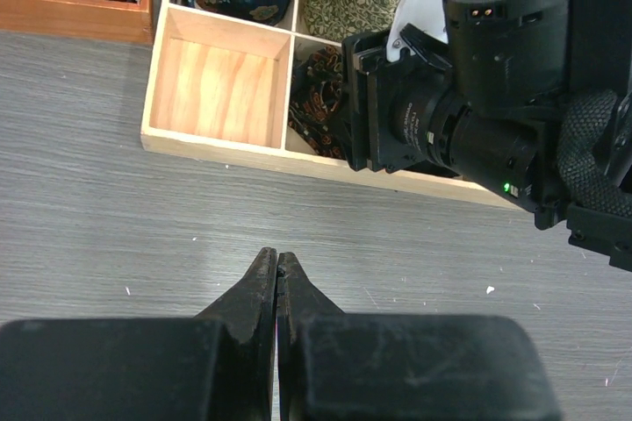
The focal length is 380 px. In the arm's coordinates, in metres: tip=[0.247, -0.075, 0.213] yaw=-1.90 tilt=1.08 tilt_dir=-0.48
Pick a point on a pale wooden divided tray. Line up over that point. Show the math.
Pale wooden divided tray: at (220, 66)
Going straight down, the gripper lands at: (219, 273)
Gap right in the picture: about -0.006 m
Gap up in the picture: about 0.192 m
Picture right, in the arm's axes = (cos(yaw), sin(yaw)) = (cos(-1.90), sin(-1.90)) = (-0.323, -0.946)
Picture up, in the arm's axes = (-sin(yaw), cos(yaw)) = (0.946, -0.323)
Move = gap right * picture right + gap up * picture up = -0.006 * (-0.323, -0.946) + 0.192 * (0.946, -0.323) = (0.184, -0.056) m
New position = tip + move = (0.247, -0.075) + (0.184, -0.056) = (0.431, -0.131) m
Distance to move = sqrt(0.184^2 + (-0.056)^2) = 0.192 m
Lined up already (within 0.02 m)? 0.192 >= 0.02, so no
